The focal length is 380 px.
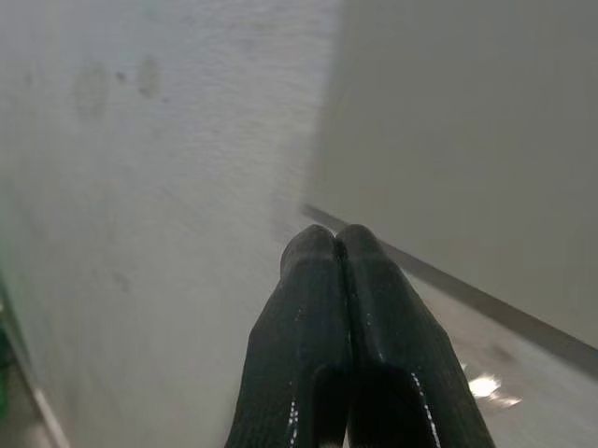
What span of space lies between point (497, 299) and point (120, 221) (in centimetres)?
29.3

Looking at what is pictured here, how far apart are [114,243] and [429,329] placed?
0.334 meters

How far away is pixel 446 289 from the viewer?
0.383ft

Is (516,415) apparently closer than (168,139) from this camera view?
Yes

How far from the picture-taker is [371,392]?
0.197 ft

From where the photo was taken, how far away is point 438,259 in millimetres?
114

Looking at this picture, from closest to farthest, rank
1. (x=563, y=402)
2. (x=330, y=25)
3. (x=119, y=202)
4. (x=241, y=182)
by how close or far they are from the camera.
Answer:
(x=563, y=402) < (x=330, y=25) < (x=241, y=182) < (x=119, y=202)

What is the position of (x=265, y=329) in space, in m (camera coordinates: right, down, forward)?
(-0.006, 0.018, 0.063)

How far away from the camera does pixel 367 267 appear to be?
7.3 centimetres

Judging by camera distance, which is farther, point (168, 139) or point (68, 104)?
point (68, 104)

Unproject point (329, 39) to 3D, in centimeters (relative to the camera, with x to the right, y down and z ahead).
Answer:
(1.0, -6.2, 12.9)

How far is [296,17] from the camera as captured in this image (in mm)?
139

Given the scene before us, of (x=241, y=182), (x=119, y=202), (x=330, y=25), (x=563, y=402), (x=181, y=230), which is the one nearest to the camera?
(x=563, y=402)

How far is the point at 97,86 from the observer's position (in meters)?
0.283

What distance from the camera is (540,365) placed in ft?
0.342

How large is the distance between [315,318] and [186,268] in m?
0.202

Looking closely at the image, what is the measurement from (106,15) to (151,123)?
8.0cm

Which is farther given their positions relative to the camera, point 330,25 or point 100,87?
point 100,87

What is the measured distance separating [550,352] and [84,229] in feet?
1.354

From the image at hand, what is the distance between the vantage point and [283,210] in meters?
0.167

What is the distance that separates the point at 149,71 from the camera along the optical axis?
8.80 inches

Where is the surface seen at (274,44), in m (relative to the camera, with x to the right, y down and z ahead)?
(-0.010, -0.070, 0.150)

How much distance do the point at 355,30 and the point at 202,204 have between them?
0.131 m
